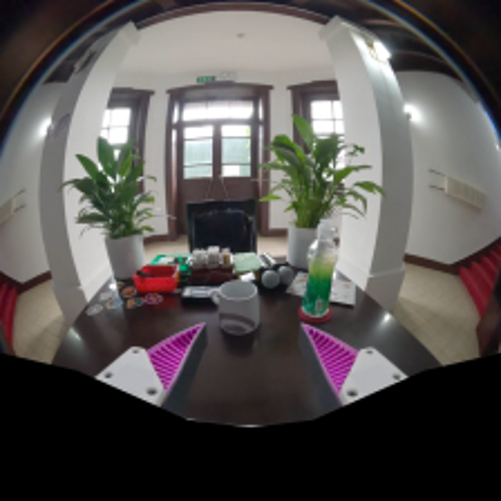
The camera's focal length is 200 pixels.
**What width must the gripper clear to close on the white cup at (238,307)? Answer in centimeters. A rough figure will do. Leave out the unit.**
8

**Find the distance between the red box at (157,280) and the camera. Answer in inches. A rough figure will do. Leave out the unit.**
21

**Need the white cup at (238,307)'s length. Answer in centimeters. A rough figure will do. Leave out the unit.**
12

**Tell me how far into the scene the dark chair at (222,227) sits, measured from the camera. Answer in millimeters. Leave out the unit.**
1080

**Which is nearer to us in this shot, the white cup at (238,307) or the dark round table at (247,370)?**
dark round table

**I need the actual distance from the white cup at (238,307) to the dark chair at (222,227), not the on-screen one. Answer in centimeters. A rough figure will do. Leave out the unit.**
75

